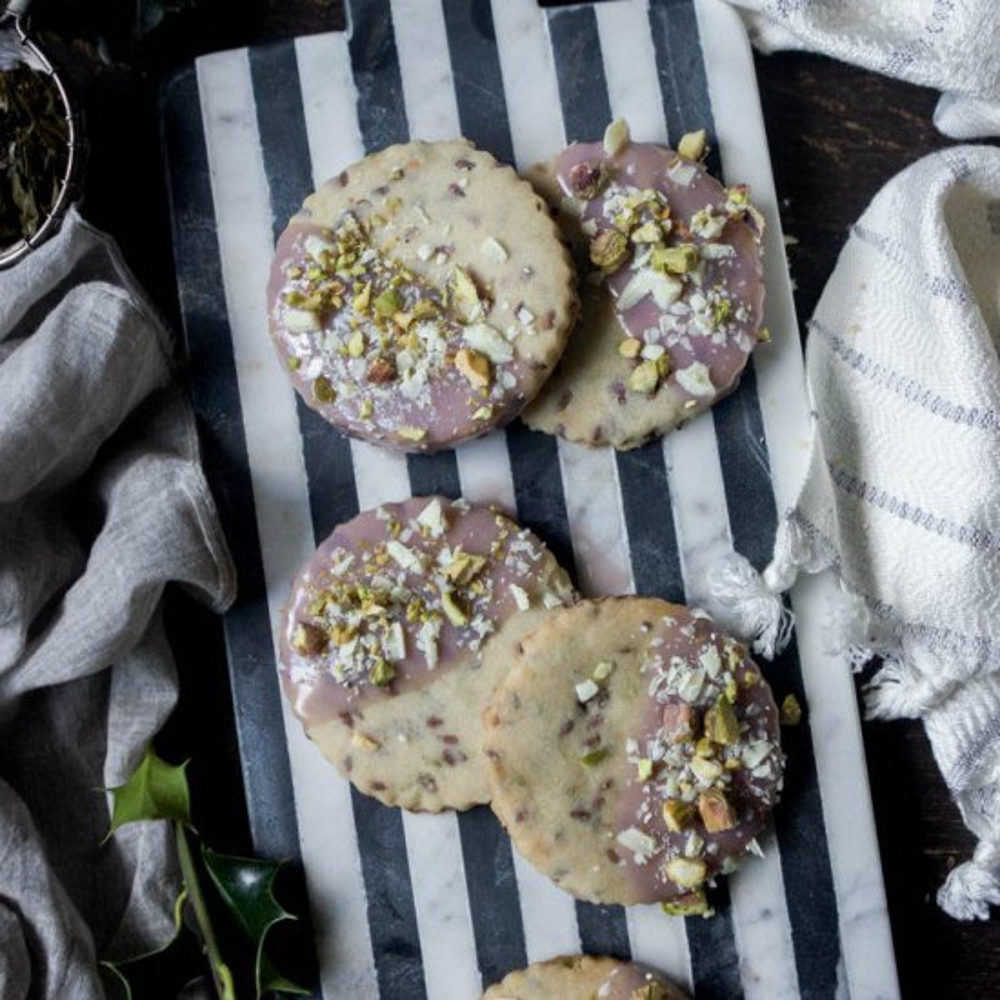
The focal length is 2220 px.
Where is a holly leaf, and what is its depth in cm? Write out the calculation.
Location: (151, 793)
Endpoints: (111, 815), (186, 777)
Apparent span = √((186 - 111)² + (815 - 777)²) = 84 px
True span ≈ 1.8 cm
Depth = focal length · true span / apparent span = 2220 · 1.8 / 84 = 47.6 cm
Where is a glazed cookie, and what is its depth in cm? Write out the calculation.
Location: (648, 290)
Endpoints: (633, 446), (659, 148)
Apparent span = √((659 - 633)² + (446 - 148)²) = 299 px
True span ≈ 6.8 cm
Depth = focal length · true span / apparent span = 2220 · 6.8 / 299 = 50.5 cm
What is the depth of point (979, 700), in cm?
51.5
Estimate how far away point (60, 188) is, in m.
0.49
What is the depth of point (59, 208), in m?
0.48
